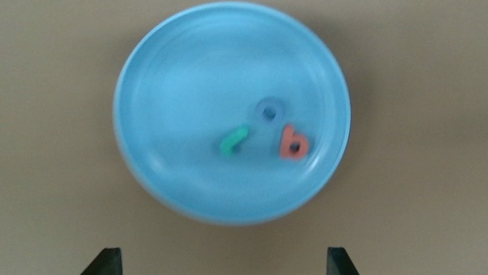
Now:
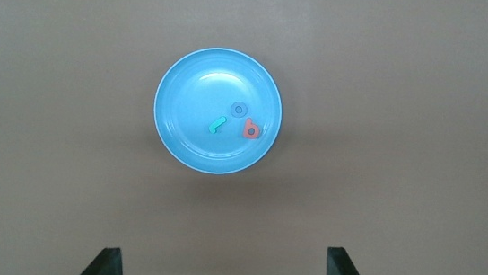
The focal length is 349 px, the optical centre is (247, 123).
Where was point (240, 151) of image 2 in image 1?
[278, 180]
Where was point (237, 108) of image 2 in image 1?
[267, 109]
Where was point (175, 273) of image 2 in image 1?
out of view
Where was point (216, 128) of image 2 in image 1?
[232, 146]
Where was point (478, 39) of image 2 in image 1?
out of view
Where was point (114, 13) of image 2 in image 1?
out of view
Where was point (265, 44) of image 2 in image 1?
out of view
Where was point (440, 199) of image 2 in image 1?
out of view
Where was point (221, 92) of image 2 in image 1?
[234, 83]
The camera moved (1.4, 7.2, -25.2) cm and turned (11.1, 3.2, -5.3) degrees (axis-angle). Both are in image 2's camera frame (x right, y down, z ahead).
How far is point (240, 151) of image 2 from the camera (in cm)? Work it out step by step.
Same point in image 1: (278, 180)
Lens distortion: small
Corrected for the turn = (278, 180) rotated by (-11.1, -3.2, 5.3) degrees = (251, 254)
Disparity in y = 254 - 151 = 103 px
Pixels from centre = 254 - 123 = 131 px
Depth = (focal length * move down - pixels from centre * move ahead) / disparity = (349 * 7.2 - 131 * (-25.2)) / 103 = (2512.8 - (-3301.2)) / 103 = 5814 / 103 = 56.4 cm
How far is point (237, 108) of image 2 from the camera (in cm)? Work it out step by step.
Same point in image 1: (267, 109)
Lens distortion: small
Corrected for the turn = (267, 109) rotated by (-11.1, -3.2, 5.3) degrees = (246, 178)
Disparity in y = 178 - 108 = 70 px
Pixels from centre = 178 - 123 = 55 px
Depth = (focal length * move down - pixels from centre * move ahead) / disparity = (349 * 7.2 - 55 * (-25.2)) / 70 = (2512.8 - (-1386)) / 70 = 3898.8 / 70 = 55.7 cm
